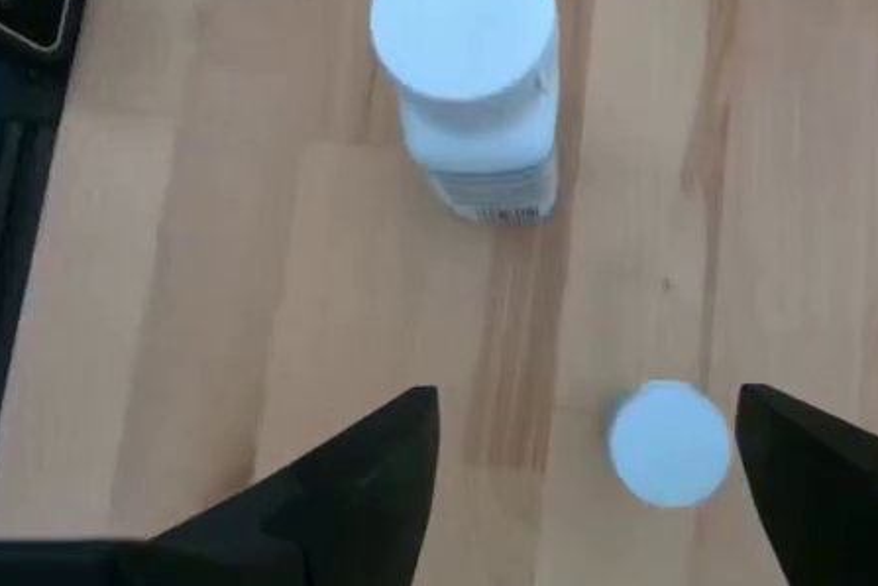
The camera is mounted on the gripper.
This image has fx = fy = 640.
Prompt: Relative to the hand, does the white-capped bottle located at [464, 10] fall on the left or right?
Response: left

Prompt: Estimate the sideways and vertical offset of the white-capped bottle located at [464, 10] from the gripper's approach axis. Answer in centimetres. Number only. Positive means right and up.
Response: -2.3, 6.5

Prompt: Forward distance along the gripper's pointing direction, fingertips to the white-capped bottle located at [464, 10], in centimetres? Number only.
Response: 4.7

